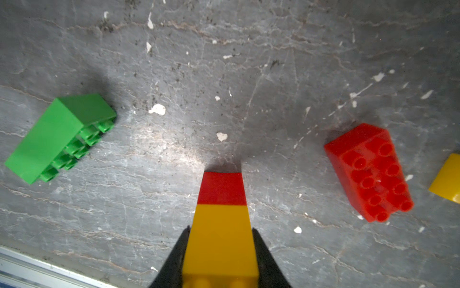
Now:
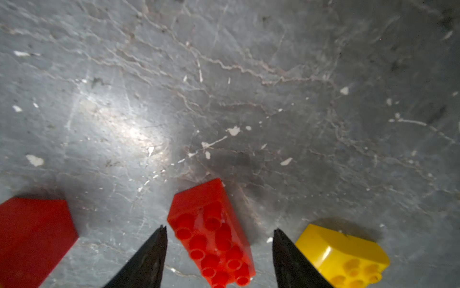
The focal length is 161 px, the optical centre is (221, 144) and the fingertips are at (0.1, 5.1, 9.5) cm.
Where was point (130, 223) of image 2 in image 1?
[284, 179]
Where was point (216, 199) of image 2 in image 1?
[377, 134]
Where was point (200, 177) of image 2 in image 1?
[346, 126]
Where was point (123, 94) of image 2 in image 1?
[292, 68]
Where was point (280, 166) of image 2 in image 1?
[421, 100]
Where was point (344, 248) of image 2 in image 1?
out of view
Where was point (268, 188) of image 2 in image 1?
[409, 124]
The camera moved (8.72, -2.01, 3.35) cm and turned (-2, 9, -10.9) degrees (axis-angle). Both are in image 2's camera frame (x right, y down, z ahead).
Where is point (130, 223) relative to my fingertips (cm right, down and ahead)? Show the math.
Same point in image 1: (284, 179)
Lens distortion: small
Corrected for the turn = (284, 179) rotated by (2, -9, 10.9) degrees = (249, 180)
Shift in x = 249 − 130 = 119 px
Pixels from centre = 249 − 221 = 28 px
Depth = (focal length × move right − pixels from centre × move ahead) / shift = (161 × 8.72 − 28 × 3.35) / 119 = (1403.92 − 93.8) / 119 = 1310.12 / 119 = 11.0 cm
Right of the camera ≈ -6.2 cm
Down from the camera ≈ 5.0 cm
Offset = (right, down, depth) − fingertips = (-6.2, 5.0, 11.0) − (0.1, 5.1, 9.5) = (-6.3, -0.1, 1.5) cm
Would the fingertips close on that exact spot? no
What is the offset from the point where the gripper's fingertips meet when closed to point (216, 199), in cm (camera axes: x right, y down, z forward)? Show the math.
Same point in image 1: (377, 134)
Lens distortion: small
Corrected for the turn = (377, 134) rotated by (2, -9, 10.9) degrees = (334, 154)
Shift in x = 334 − 216 = 118 px
Pixels from centre = 334 − 221 = 113 px
Depth = (focal length × move right − pixels from centre × move ahead) / shift = (161 × 8.72 − 113 × 3.35) / 118 = (1403.92 − 378.55) / 118 = 1025.37 / 118 = 8.7 cm
Right of the camera ≈ -0.3 cm
Down from the camera ≈ 2.7 cm
Offset = (right, down, depth) − fingertips = (-0.3, 2.7, 8.7) − (0.1, 5.1, 9.5) = (-0.4, -2.4, -0.8) cm
Would the fingertips close on that exact spot? no
